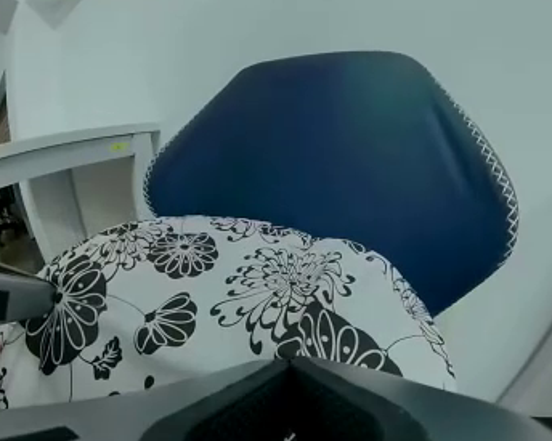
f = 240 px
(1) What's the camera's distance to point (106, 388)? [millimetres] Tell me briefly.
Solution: The camera is separated from point (106, 388) by 117 millimetres.
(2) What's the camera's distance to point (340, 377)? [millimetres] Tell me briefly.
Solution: The camera is separated from point (340, 377) by 79 millimetres.
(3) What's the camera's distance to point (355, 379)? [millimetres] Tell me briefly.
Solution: The camera is separated from point (355, 379) by 77 millimetres.
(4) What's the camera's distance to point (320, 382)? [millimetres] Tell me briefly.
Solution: The camera is separated from point (320, 382) by 78 millimetres.
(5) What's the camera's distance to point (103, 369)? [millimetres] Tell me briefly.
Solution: The camera is separated from point (103, 369) by 124 millimetres.
